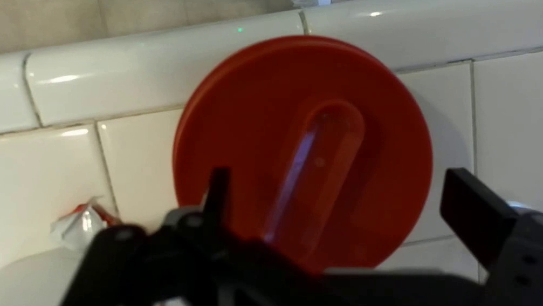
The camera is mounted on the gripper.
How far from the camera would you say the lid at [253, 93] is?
Roughly 6.3 inches.

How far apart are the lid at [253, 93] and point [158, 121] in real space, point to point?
Roughly 3.5 inches.

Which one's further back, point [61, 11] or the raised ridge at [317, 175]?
Point [61, 11].

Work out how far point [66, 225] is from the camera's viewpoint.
Roughly 9.1 inches.

